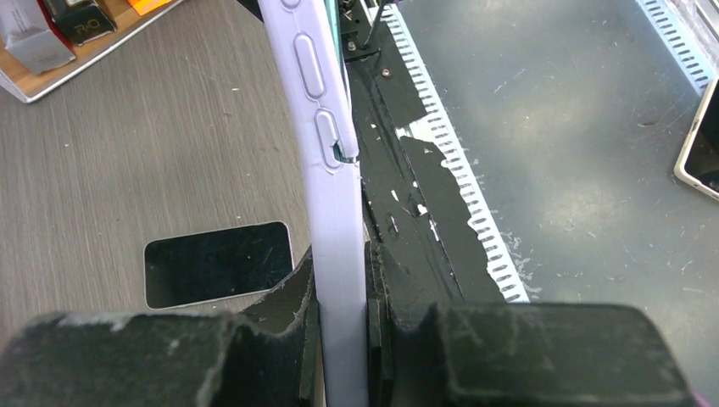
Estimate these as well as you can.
I'd like the distance from the camera to the spot at (478, 113). Give it in inches.

17.6 inches

10 inches — is the spot at (197, 216) closer than that to the camera? Reply YES or NO.

NO

What is the depth value of the spot at (146, 95), in inches?

16.9 inches

If you measured straight from the spot at (159, 101) to the spot at (197, 216) with a ruler, what would you get, in inches?

6.0 inches

